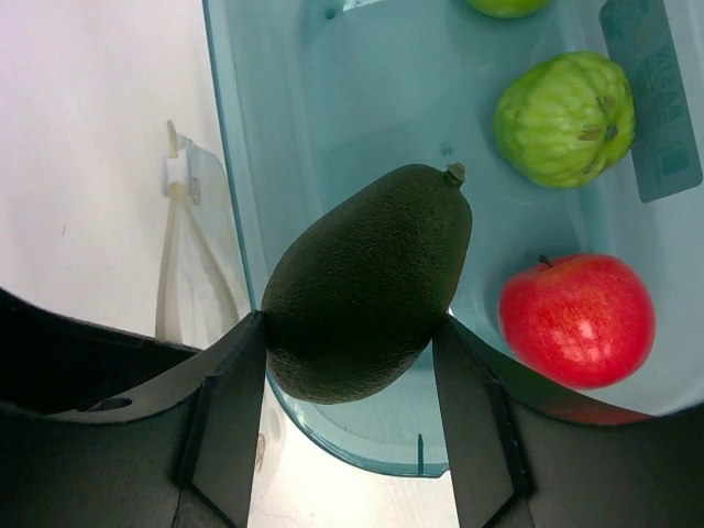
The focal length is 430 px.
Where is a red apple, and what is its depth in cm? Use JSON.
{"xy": [578, 312], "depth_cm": 21.5}
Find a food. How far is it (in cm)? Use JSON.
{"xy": [563, 118], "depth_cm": 21.9}
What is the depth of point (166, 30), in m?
0.331
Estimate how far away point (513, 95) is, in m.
0.242
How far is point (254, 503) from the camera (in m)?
0.319
